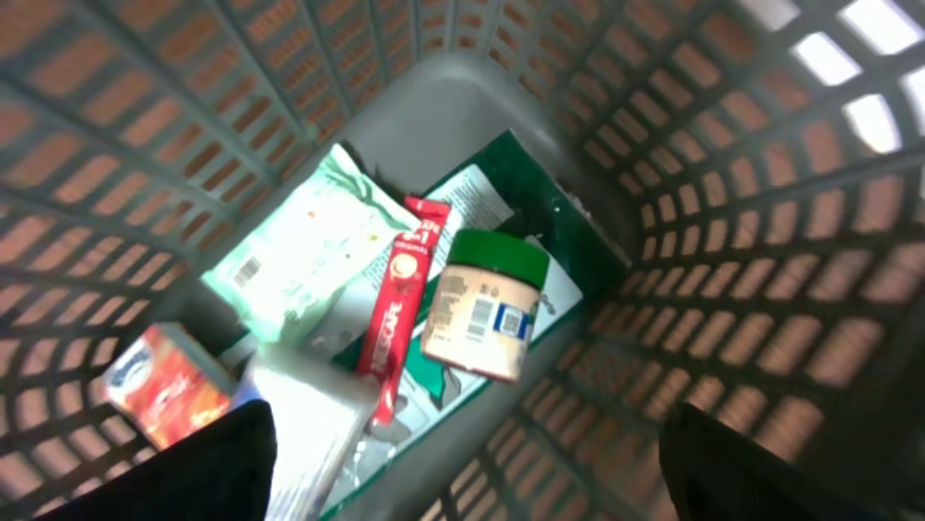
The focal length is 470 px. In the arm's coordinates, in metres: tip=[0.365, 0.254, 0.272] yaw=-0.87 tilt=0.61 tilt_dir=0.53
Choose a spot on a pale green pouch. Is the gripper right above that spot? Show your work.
Pale green pouch: pixel (281, 277)
Spot straight below the gripper: (421, 357)
Offset right in the picture ≈ -0.095 m
Offset up in the picture ≈ 0.053 m
Picture right, in the arm's axes = (cos(yaw), sin(yaw)) = (cos(-0.87), sin(-0.87)) = (0.645, -0.764)
Picture up, in the arm's axes = (-sin(yaw), cos(yaw)) = (0.764, 0.645)
Move = offset right × picture right + offset up × picture up = -0.095 × (0.645, -0.764) + 0.053 × (0.764, 0.645) = (-0.021, 0.107) m
Target = tip + move = (0.365, 0.254) + (-0.021, 0.107) = (0.344, 0.361) m
Length of the move = √((-0.021)² + 0.107²) = 0.109 m
Lined up (within 0.02 m)? 0.109 ≥ 0.02, so no
